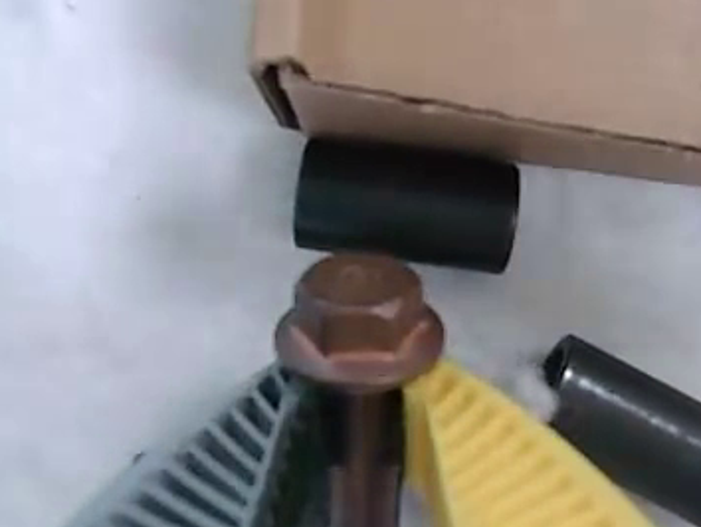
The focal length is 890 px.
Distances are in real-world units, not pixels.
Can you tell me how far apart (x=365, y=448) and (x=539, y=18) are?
3.29 inches

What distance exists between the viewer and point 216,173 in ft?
0.518

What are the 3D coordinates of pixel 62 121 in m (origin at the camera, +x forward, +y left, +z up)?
(0.160, 0.051, 0.025)

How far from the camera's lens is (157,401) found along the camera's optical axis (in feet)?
0.511

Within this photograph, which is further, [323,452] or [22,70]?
[22,70]

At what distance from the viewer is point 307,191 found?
14.2 centimetres

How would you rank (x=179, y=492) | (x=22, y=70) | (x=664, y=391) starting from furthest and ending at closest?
1. (x=22, y=70)
2. (x=664, y=391)
3. (x=179, y=492)

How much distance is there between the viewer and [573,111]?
6.05 inches

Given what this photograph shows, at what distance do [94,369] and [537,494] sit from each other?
8.7 cm

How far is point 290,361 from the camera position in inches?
4.51

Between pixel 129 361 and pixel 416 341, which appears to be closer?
pixel 416 341

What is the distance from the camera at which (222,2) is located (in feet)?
0.524

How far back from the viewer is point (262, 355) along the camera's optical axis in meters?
0.155

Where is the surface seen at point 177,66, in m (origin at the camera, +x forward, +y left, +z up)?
(0.159, 0.031, 0.035)

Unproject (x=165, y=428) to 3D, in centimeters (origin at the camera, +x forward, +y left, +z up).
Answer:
(15.5, 3.1, -2.8)

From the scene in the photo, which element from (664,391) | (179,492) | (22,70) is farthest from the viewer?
(22,70)

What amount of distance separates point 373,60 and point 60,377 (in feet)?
0.252

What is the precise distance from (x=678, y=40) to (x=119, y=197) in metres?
0.102

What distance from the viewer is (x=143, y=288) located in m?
0.157

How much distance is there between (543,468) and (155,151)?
0.091m

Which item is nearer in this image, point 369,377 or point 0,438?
point 369,377

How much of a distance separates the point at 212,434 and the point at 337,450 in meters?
0.019

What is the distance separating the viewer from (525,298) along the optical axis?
154 mm
